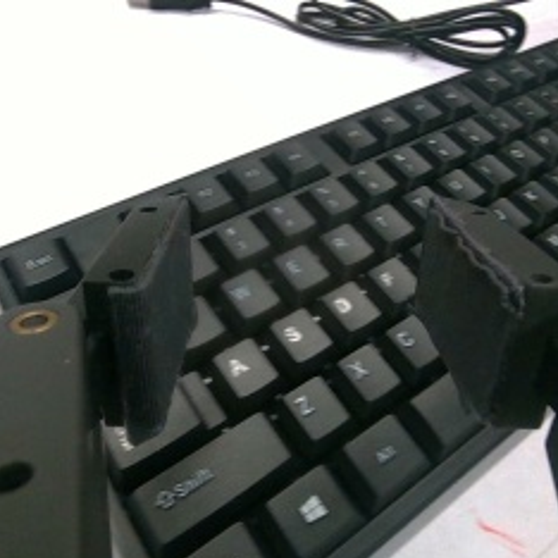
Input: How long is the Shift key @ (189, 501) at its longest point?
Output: approx. 1.5 inches
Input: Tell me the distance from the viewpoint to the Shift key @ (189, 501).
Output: approx. 4.7 inches
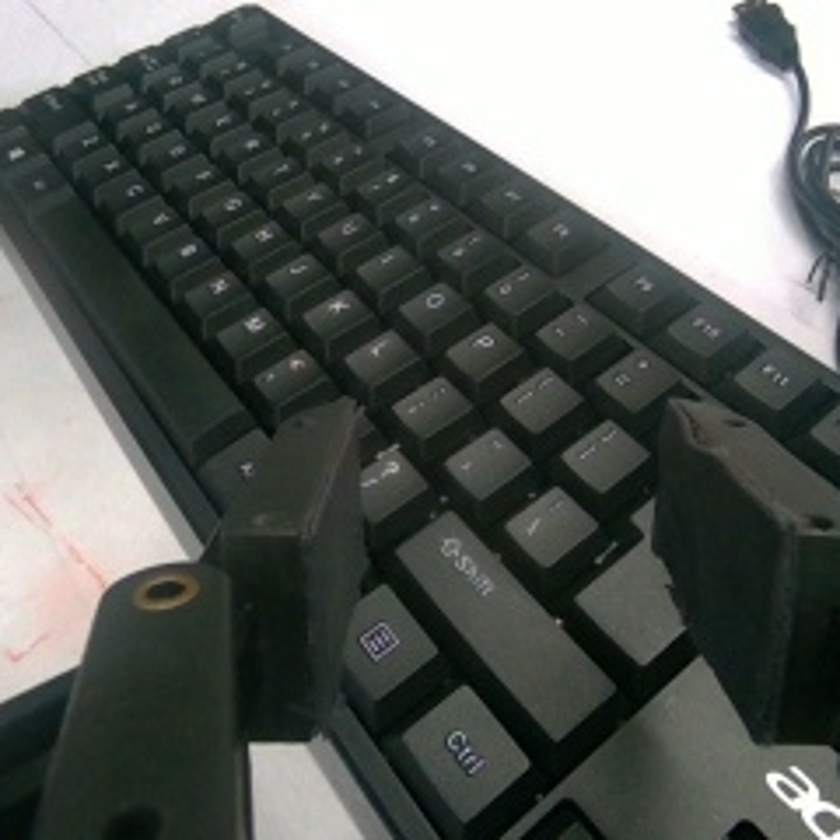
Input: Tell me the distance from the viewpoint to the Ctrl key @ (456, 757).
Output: approx. 4.8 inches
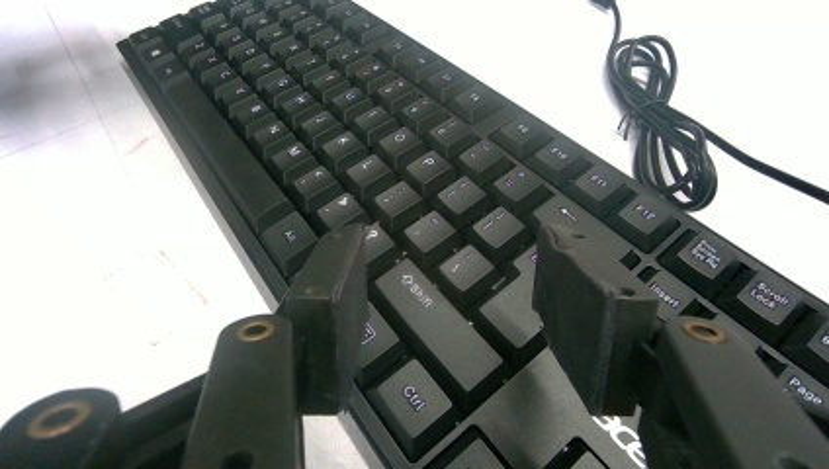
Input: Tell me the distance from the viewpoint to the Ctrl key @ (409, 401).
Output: approx. 4.6 inches
